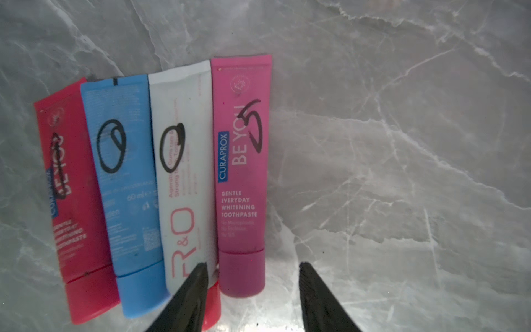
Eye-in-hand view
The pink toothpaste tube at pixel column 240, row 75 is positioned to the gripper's left.
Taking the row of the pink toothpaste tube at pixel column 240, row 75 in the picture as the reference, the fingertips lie below it.
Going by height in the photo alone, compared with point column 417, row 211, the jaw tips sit lower.
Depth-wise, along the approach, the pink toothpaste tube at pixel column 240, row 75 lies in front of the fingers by 0.084 meters.
